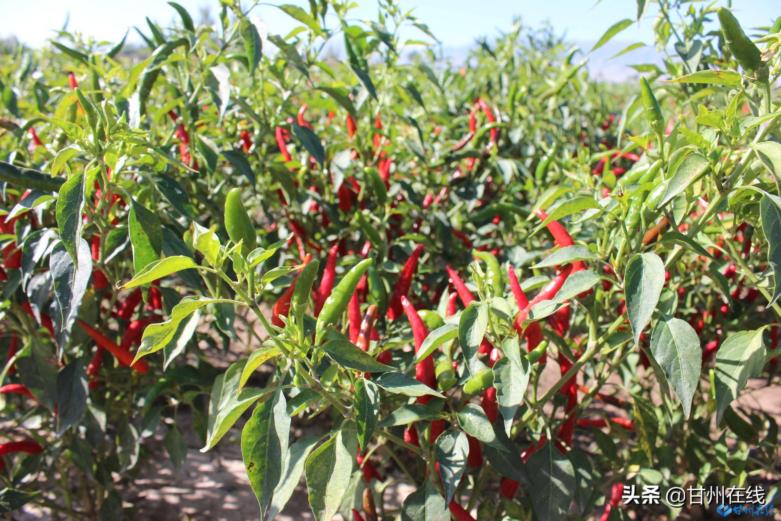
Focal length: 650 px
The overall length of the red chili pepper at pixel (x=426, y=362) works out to 8.2 cm.
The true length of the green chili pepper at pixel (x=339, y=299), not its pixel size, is 6.7 cm.
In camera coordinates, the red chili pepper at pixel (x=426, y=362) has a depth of 50.5 cm.
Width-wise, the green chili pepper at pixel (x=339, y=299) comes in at 1.3 cm.
